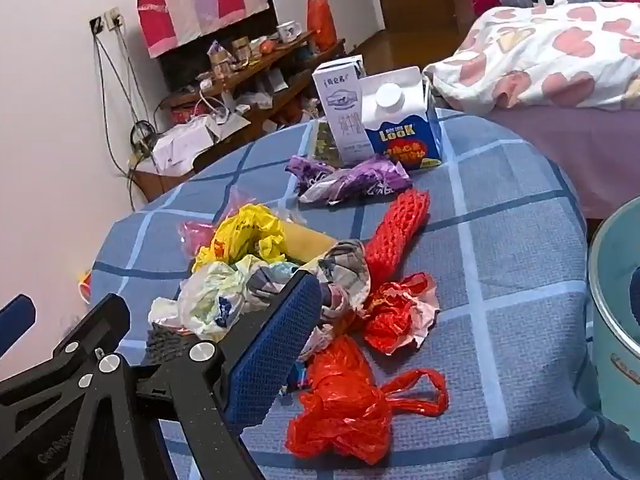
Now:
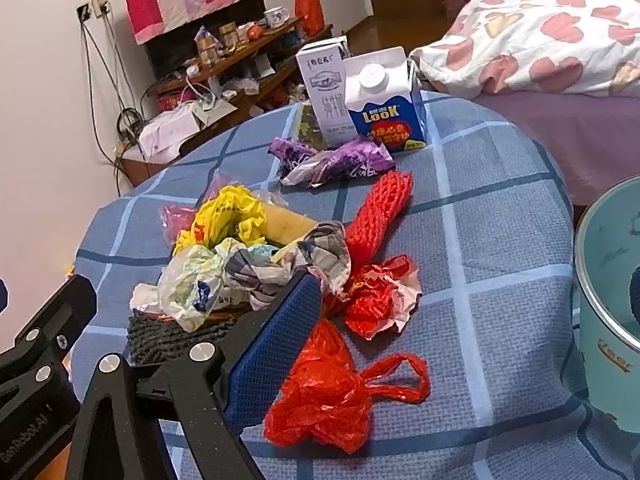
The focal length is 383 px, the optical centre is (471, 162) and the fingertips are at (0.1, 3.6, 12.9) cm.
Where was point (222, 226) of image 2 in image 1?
[242, 243]
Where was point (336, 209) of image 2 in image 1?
[354, 227]
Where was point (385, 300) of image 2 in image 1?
[404, 316]
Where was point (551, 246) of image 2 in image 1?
[567, 263]
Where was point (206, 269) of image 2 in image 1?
[227, 285]
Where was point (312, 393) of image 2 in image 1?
[336, 407]
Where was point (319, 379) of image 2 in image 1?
[342, 393]
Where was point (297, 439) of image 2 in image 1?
[319, 451]
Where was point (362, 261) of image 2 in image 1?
[382, 278]
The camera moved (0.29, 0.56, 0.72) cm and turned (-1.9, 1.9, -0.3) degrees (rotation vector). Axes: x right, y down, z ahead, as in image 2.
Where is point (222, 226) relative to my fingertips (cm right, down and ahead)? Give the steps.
Match in image 1: (242, 243)
Lens distortion: too large to triangulate
Estimated depth ≈ 25.8 cm
Right of the camera ≈ -20.1 cm
Down from the camera ≈ 5.1 cm
From the fingertips = (right, down, depth) - fingertips = (-20.1, 5.1, 25.8) - (0.1, 3.6, 12.9) = (-20.2, 1.5, 12.9) cm
Between the fingers? no
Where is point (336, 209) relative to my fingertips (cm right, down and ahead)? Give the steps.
Match in image 1: (354, 227)
Lens distortion: small
Without the rotation = (354, 227) rotated by (1.9, -1.9, 0.3) degrees = (340, 214)
Shift in y = 214 - 209 = 5 px, too small to triangulate
Estimated depth ≈ 35.8 cm
Right of the camera ≈ -13.3 cm
Down from the camera ≈ 4.6 cm
From the fingertips = (right, down, depth) - fingertips = (-13.3, 4.6, 35.8) - (0.1, 3.6, 12.9) = (-13.4, 1.0, 22.9) cm
Between the fingers? no
